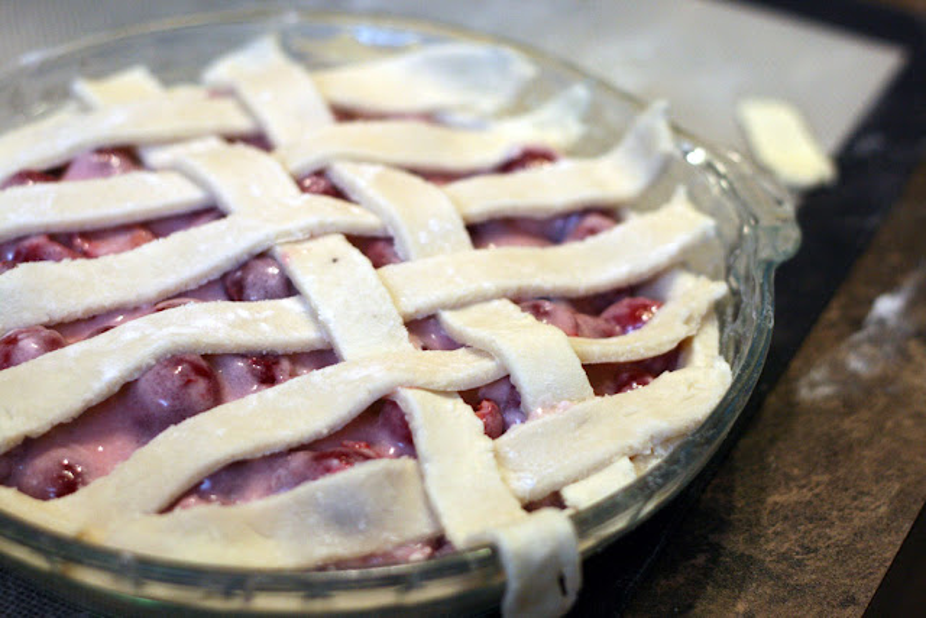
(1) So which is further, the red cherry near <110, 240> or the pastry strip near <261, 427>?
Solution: I think the red cherry.
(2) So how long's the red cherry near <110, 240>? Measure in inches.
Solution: Around 1 in long.
